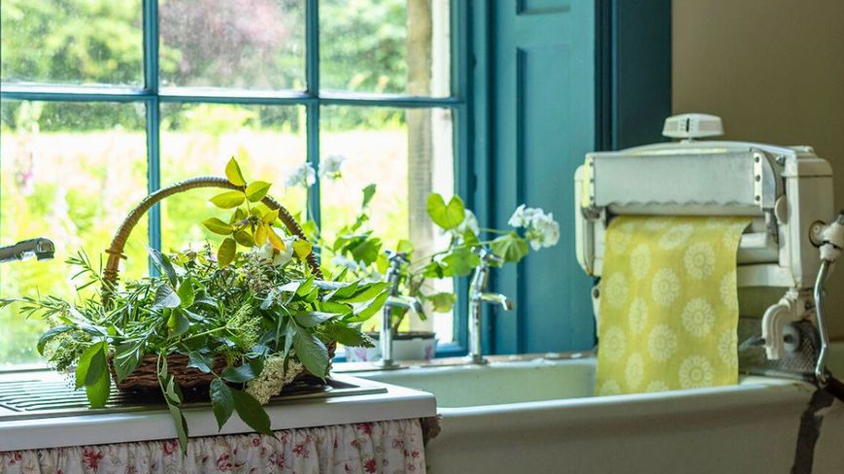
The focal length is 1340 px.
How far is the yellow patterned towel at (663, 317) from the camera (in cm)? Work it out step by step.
Opposite edges: (670, 216), (670, 391)
Physical span ≈ 32.0 cm
Apparent span = 391 - 216 = 175 px
Depth = focal length × physical span / apparent span = 1340 × 32.0 / 175 = 245.0 cm
